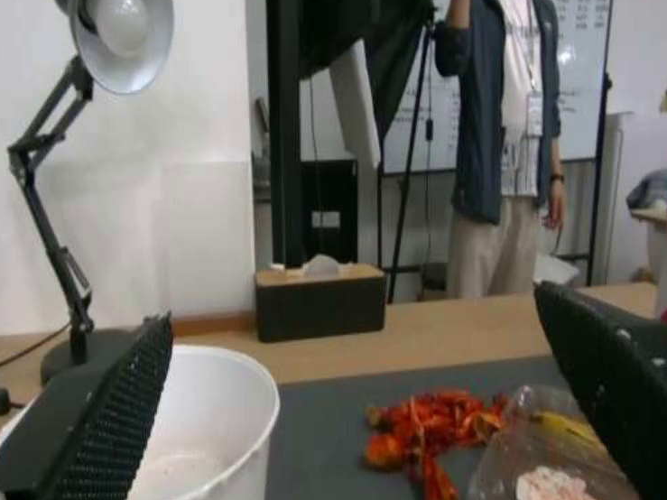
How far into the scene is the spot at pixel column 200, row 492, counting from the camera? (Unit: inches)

approximately 11.3 in

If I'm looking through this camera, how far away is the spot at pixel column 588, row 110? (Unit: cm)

approximately 309.0 cm

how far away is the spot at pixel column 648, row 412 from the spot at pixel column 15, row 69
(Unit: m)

approximately 0.887 m

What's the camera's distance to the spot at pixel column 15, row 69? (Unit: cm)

approximately 70.4 cm

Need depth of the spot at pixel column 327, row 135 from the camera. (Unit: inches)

approximately 116.6 in

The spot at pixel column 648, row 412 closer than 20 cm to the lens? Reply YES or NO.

YES

